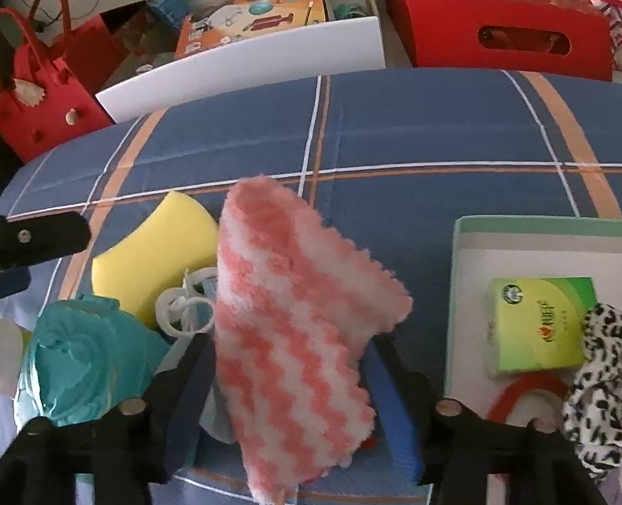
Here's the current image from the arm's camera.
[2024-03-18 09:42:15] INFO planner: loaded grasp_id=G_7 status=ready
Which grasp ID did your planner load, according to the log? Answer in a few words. G_7
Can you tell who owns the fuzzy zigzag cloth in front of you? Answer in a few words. No, I can't tell its owner.
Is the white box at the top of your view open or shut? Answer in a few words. It's open.
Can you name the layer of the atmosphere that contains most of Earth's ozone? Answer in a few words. The stratosphere.
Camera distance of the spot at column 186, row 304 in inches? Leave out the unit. 5.9
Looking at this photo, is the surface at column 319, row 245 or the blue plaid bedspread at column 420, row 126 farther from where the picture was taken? blue plaid bedspread at column 420, row 126
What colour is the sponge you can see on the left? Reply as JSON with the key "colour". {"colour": "yellow"}
